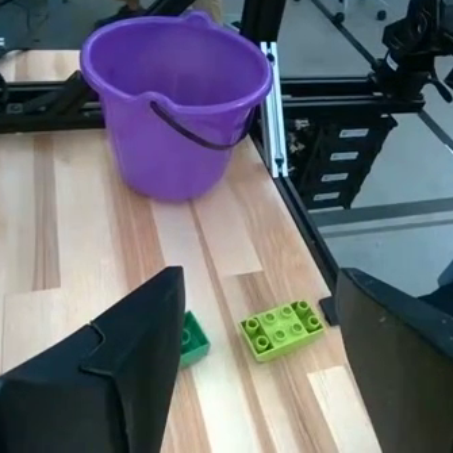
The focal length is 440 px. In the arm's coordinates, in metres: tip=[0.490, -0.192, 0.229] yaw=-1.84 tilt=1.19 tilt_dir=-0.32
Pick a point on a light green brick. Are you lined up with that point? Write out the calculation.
Light green brick: at (284, 330)
Going straight down, the gripper lands: below the image
Gap right in the image: about 0.062 m
Gap up in the image: about 0.127 m
Image right, in the arm's axes = (cos(yaw), sin(yaw)) = (cos(-1.84), sin(-1.84)) = (-0.266, -0.964)
Image up, in the arm's axes = (-sin(yaw), cos(yaw)) = (0.964, -0.266)
Move = gap right * image right + gap up * image up = 0.062 * (-0.266, -0.964) + 0.127 * (0.964, -0.266) = (0.106, -0.094) m
New position = tip + move = (0.490, -0.192) + (0.106, -0.094) = (0.596, -0.286) m
Distance to move = sqrt(0.106^2 + (-0.094)^2) = 0.142 m
Lined up (within 0.02 m)? 0.142 >= 0.02, so no
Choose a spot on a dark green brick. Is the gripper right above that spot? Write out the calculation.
Dark green brick: at (194, 338)
Going straight down, the gripper lands: below the image
Gap right in the image: about -0.009 m
Gap up in the image: about 0.119 m
Image right, in the arm's axes = (cos(yaw), sin(yaw)) = (cos(-1.84), sin(-1.84)) = (-0.266, -0.964)
Image up, in the arm's axes = (-sin(yaw), cos(yaw)) = (0.964, -0.266)
Move = gap right * image right + gap up * image up = -0.009 * (-0.266, -0.964) + 0.119 * (0.964, -0.266) = (0.117, -0.023) m
New position = tip + move = (0.490, -0.192) + (0.117, -0.023) = (0.607, -0.215) m
Distance to move = sqrt(0.117^2 + (-0.023)^2) = 0.119 m
Lined up (within 0.02 m)? 0.119 >= 0.02, so no
